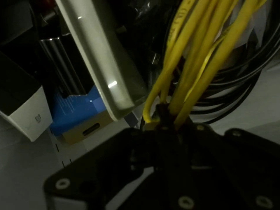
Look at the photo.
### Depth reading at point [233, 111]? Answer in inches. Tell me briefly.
The estimated depth of point [233, 111] from the camera is 14.7 in.

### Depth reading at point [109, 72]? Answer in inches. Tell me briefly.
The estimated depth of point [109, 72] from the camera is 5.6 in.

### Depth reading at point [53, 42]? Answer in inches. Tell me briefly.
The estimated depth of point [53, 42] from the camera is 8.0 in.

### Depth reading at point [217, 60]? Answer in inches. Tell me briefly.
The estimated depth of point [217, 60] from the camera is 4.4 in.

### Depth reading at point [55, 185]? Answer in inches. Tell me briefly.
The estimated depth of point [55, 185] from the camera is 3.1 in.

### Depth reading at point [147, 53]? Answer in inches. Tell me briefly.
The estimated depth of point [147, 53] from the camera is 8.1 in.

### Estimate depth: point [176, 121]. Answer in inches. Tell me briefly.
Point [176, 121] appears at a camera distance of 5.6 in.

